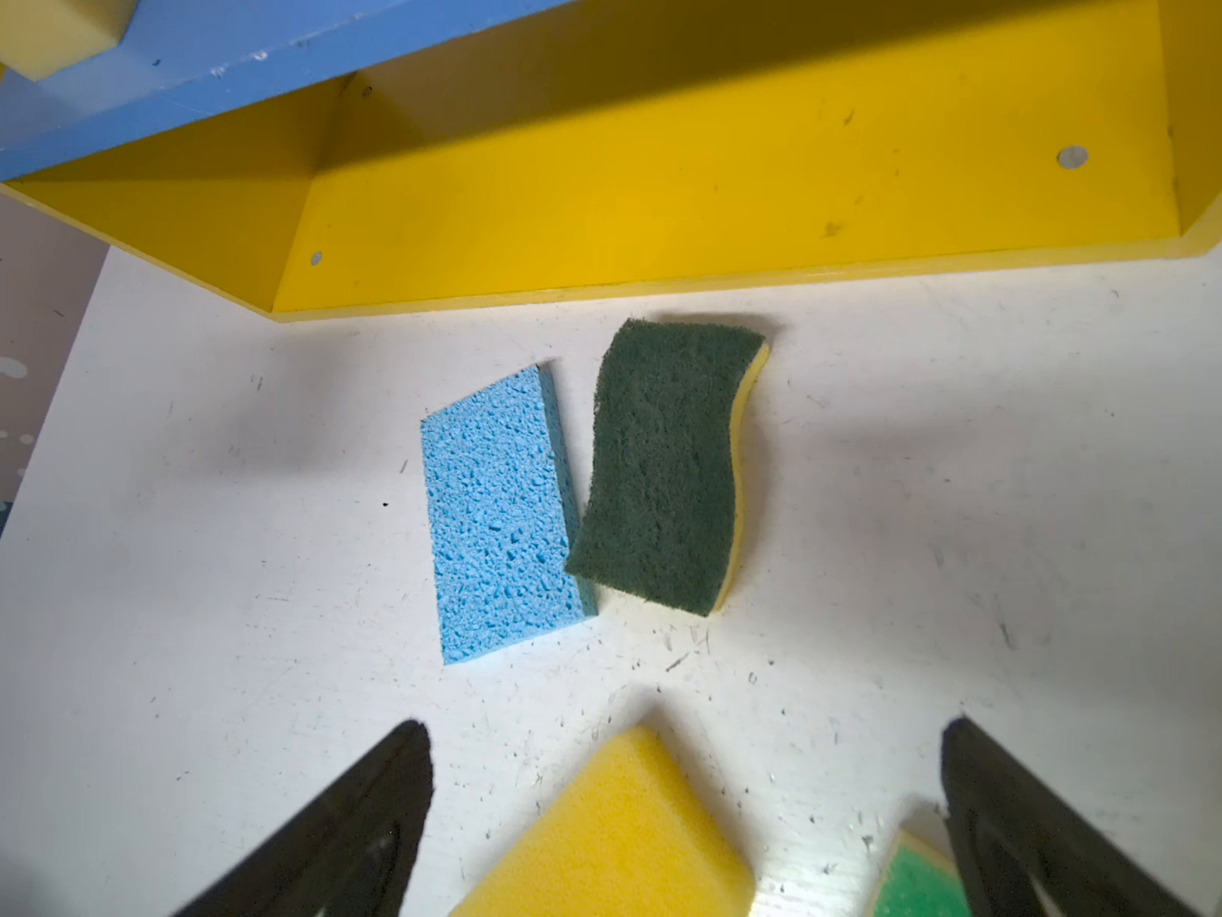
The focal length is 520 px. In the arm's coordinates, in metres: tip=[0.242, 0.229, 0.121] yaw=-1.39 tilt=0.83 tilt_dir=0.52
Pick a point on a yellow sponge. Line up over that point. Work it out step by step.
Yellow sponge: at (625, 848)
Spot straight below the gripper: (789, 687)
Error right in the image ≈ -0.055 m
Error up in the image ≈ -0.048 m
Image right, in the arm's axes = (cos(yaw), sin(yaw)) = (cos(-1.39), sin(-1.39)) = (0.180, -0.984)
Image up, in the arm's axes = (-sin(yaw), cos(yaw)) = (0.984, 0.180)
Move = error right * image right + error up * image up = -0.055 * (0.180, -0.984) + (-0.048) * (0.984, 0.180) = (-0.057, 0.045) m
Goal = tip + move = (0.242, 0.229) + (-0.057, 0.045) = (0.185, 0.274) m
Distance to move = sqrt((-0.057)^2 + 0.045^2) = 0.073 m
Lined up before moving (within 0.02 m)? 0.073 >= 0.02, so no
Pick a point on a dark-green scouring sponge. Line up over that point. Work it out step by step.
Dark-green scouring sponge: at (655, 545)
Spot straight below the gripper: (789, 687)
Error right in the image ≈ -0.047 m
Error up in the image ≈ 0.049 m
Image right, in the arm's axes = (cos(yaw), sin(yaw)) = (cos(-1.39), sin(-1.39)) = (0.180, -0.984)
Image up, in the arm's axes = (-sin(yaw), cos(yaw)) = (0.984, 0.180)
Move = error right * image right + error up * image up = -0.047 * (0.180, -0.984) + 0.049 * (0.984, 0.180) = (0.040, 0.055) m
Goal = tip + move = (0.242, 0.229) + (0.040, 0.055) = (0.282, 0.284) m
Distance to move = sqrt(0.040^2 + 0.055^2) = 0.068 m
Lined up before moving (within 0.02 m)? 0.068 >= 0.02, so no
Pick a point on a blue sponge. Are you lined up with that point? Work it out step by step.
Blue sponge: at (502, 507)
Spot straight below the gripper: (789, 687)
Error right in the image ≈ -0.128 m
Error up in the image ≈ 0.070 m
Image right, in the arm's axes = (cos(yaw), sin(yaw)) = (cos(-1.39), sin(-1.39)) = (0.180, -0.984)
Image up, in the arm's axes = (-sin(yaw), cos(yaw)) = (0.984, 0.180)
Move = error right * image right + error up * image up = -0.128 * (0.180, -0.984) + 0.070 * (0.984, 0.180) = (0.046, 0.139) m
Goal = tip + move = (0.242, 0.229) + (0.046, 0.139) = (0.288, 0.368) m
Distance to move = sqrt(0.046^2 + 0.139^2) = 0.146 m
Lined up (within 0.02 m)? 0.146 >= 0.02, so no
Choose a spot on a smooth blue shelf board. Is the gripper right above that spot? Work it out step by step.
Smooth blue shelf board: at (202, 59)
Spot straight below the gripper: (789, 687)
Error right in the image ≈ -0.160 m
Error up in the image ≈ 0.187 m
Image right, in the arm's axes = (cos(yaw), sin(yaw)) = (cos(-1.39), sin(-1.39)) = (0.180, -0.984)
Image up, in the arm's axes = (-sin(yaw), cos(yaw)) = (0.984, 0.180)
Move = error right * image right + error up * image up = -0.160 * (0.180, -0.984) + 0.187 * (0.984, 0.180) = (0.155, 0.191) m
Goal = tip + move = (0.242, 0.229) + (0.155, 0.191) = (0.397, 0.420) m
Distance to move = sqrt(0.155^2 + 0.191^2) = 0.246 m
Lined up (within 0.02 m)? 0.246 >= 0.02, so no
